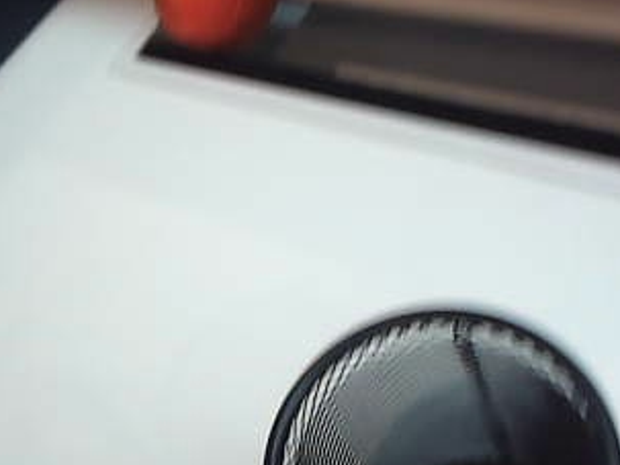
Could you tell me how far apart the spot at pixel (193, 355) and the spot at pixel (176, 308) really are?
29 mm
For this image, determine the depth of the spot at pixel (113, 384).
418 mm
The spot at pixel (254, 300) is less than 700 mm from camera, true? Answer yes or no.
yes
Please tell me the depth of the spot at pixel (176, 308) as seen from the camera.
433 mm
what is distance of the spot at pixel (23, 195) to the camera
518 mm
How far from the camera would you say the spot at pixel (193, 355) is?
414 mm
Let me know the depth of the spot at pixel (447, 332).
268 mm
